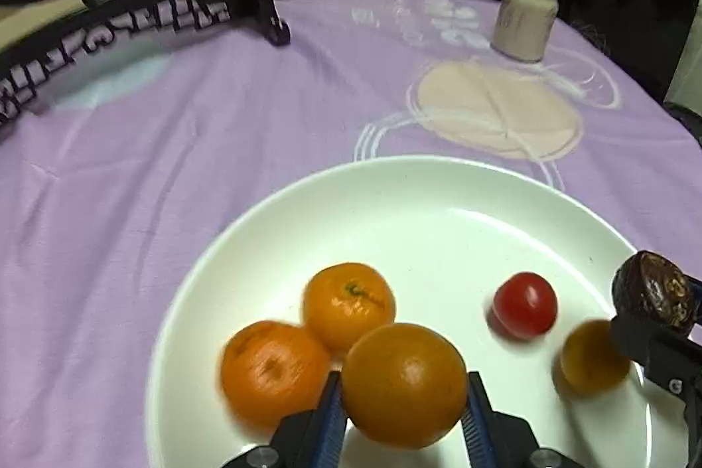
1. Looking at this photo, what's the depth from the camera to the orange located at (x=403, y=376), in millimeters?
100 millimeters
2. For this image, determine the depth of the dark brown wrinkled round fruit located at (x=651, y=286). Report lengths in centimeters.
13.4 centimeters
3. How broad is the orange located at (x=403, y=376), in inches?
1.3 inches
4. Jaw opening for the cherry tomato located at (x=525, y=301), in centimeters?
3.0 centimeters
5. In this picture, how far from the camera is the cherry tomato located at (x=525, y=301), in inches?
7.1 inches
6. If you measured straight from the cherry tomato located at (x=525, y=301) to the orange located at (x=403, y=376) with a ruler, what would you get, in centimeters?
10.0 centimeters
